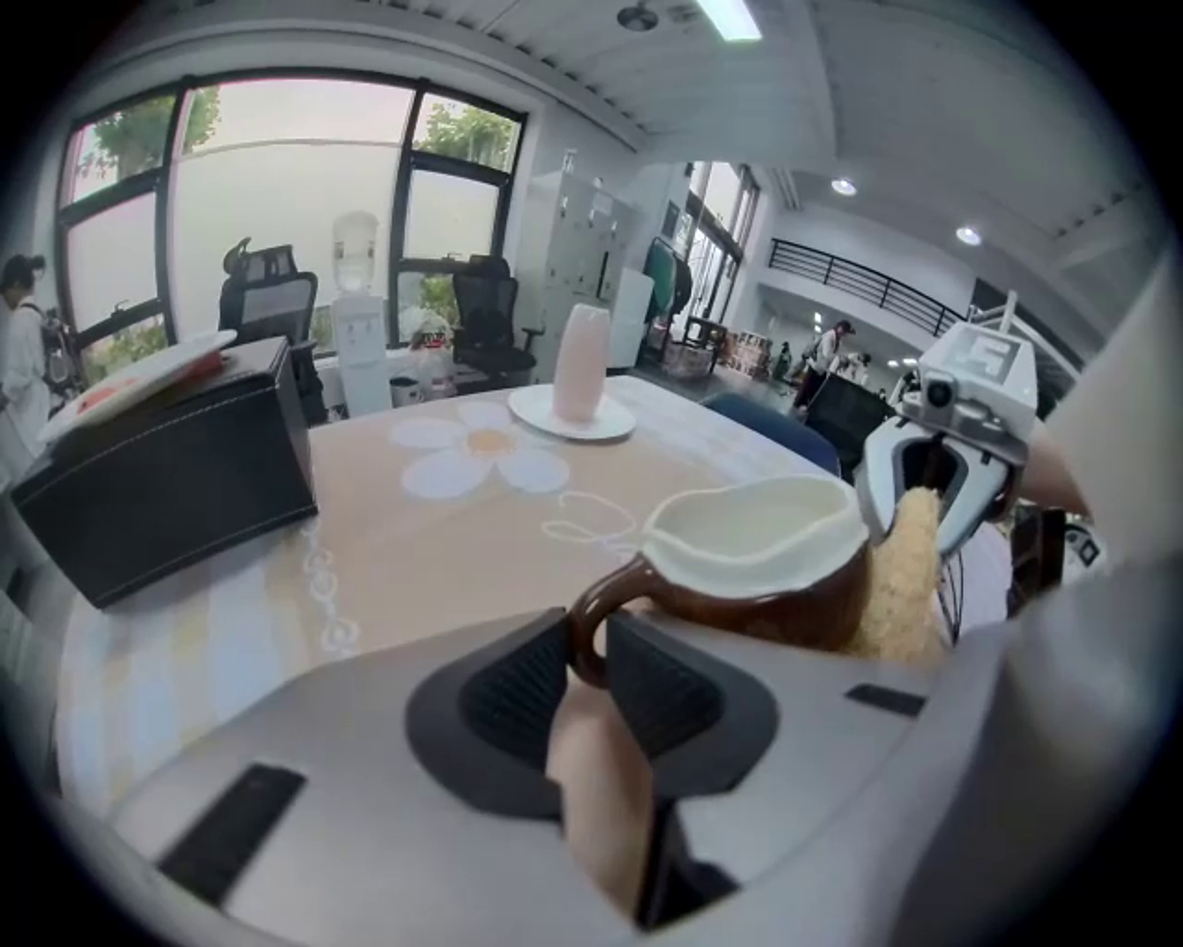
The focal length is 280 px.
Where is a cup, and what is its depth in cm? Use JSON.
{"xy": [581, 367], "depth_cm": 29.2}
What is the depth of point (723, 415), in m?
0.51
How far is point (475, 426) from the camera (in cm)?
27.6
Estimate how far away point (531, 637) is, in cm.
8.5
